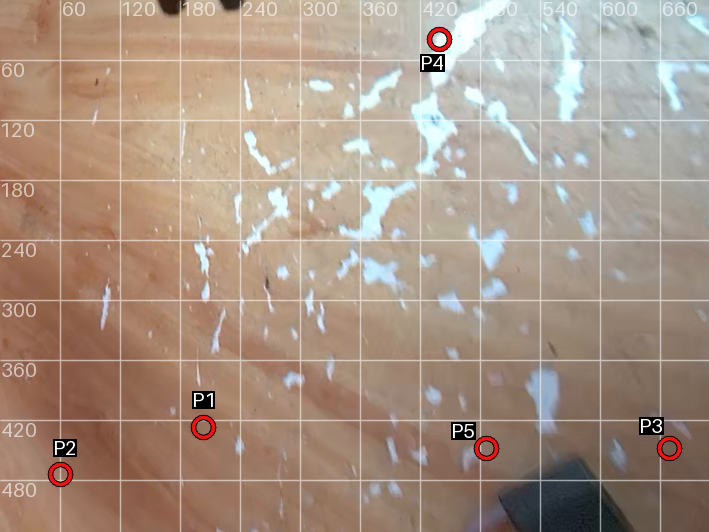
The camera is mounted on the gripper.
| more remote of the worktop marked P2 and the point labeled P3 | The worktop marked P2 |
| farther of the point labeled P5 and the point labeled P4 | The point labeled P4 |
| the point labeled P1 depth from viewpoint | 11 in |
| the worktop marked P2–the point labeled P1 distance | 5 in |
